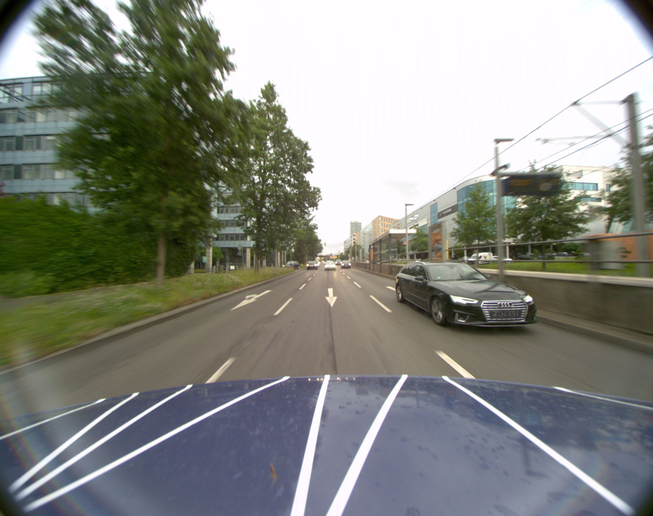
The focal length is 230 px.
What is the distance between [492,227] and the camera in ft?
129

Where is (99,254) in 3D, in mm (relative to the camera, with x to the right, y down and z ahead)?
(-12458, -315, 12496)

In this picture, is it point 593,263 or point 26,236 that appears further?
point 26,236

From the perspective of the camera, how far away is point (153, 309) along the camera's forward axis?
690cm

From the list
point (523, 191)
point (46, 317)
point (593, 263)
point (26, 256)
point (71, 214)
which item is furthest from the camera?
point (71, 214)

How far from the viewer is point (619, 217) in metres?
16.9

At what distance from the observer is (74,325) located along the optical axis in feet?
17.6

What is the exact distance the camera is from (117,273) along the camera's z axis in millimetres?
13500

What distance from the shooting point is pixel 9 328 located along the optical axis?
16.1ft

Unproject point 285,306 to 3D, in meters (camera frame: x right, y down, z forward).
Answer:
(-1.56, 1.71, 8.53)

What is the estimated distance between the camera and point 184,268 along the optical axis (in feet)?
66.0

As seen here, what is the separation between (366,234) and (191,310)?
2801cm

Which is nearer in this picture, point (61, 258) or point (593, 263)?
point (593, 263)

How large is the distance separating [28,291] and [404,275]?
50.0 ft

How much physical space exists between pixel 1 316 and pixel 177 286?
5810mm

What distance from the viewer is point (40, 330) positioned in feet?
16.2

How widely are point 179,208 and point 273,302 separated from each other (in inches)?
187

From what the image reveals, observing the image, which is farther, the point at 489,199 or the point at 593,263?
the point at 489,199

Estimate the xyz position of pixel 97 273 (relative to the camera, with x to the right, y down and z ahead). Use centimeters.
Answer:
(-1264, 73, 1257)

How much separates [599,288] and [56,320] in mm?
12394

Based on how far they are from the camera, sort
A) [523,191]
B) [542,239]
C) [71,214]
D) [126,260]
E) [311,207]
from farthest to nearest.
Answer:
[542,239]
[311,207]
[126,260]
[71,214]
[523,191]

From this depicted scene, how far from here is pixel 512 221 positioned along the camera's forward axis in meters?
28.5

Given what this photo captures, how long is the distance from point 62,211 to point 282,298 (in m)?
12.6
